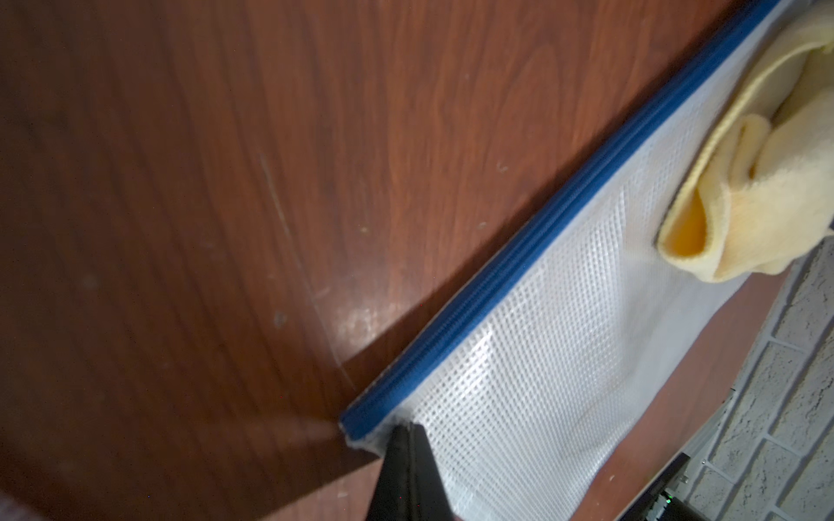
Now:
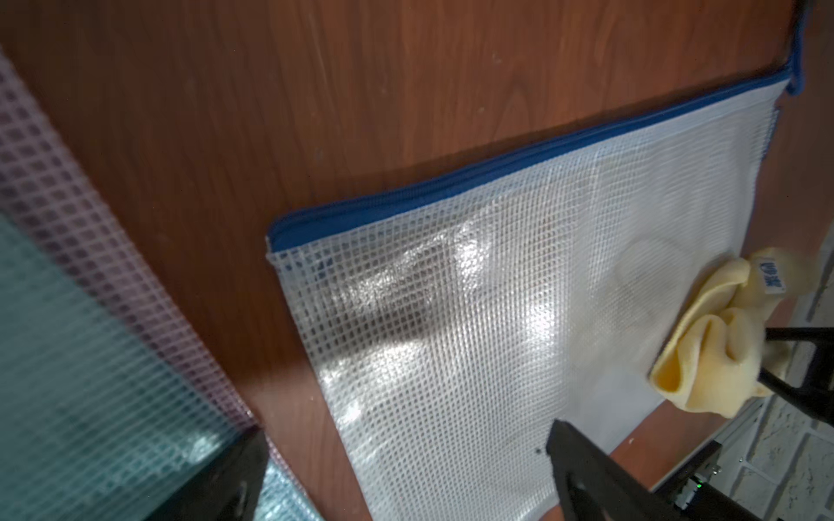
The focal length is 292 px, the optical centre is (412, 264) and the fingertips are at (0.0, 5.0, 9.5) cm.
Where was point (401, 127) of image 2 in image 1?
[385, 264]
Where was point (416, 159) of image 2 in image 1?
[404, 294]
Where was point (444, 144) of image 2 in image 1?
[438, 270]
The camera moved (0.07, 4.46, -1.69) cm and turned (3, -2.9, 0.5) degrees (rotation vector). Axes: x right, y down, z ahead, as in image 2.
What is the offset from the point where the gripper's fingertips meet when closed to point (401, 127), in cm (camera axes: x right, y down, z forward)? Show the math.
Same point in image 1: (385, 264)
Lens distortion: small
Without the rotation = (385, 264) rotated by (-3, 2.9, -0.5) degrees = (400, 279)
Shift in y = 279 - 127 = 152 px
Pixels from centre = 279 - 264 = 15 px
Depth = (focal length * move down - pixels from centre * move ahead) / shift = (292 * 4.46 - 15 * (-1.69)) / 152 = (1302.32 - (-25.35)) / 152 = 1327.67 / 152 = 8.7 cm
Right of the camera: about -0.3 cm
Down from the camera: about -3.9 cm
From the fingertips = (right, down, depth) - fingertips = (-0.3, -3.9, 8.7) - (0.0, 5.0, 9.5) = (-0.3, -8.9, -0.8) cm
Between the fingers? no
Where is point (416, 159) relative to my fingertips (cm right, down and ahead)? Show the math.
Same point in image 1: (404, 294)
Lens distortion: small
Without the rotation = (404, 294) rotated by (-3, 2.9, -0.5) degrees = (419, 310)
Shift in y = 310 - 159 = 151 px
Pixels from centre = 310 - 264 = 46 px
Depth = (focal length * move down - pixels from centre * move ahead) / shift = (292 * 4.46 - 46 * (-1.69)) / 151 = (1302.32 - (-77.74)) / 151 = 1380.06 / 151 = 9.1 cm
Right of the camera: about 0.1 cm
Down from the camera: about -3.1 cm
From the fingertips = (right, down, depth) - fingertips = (0.1, -3.1, 9.1) - (0.0, 5.0, 9.5) = (0.1, -8.1, -0.4) cm
Between the fingers? no
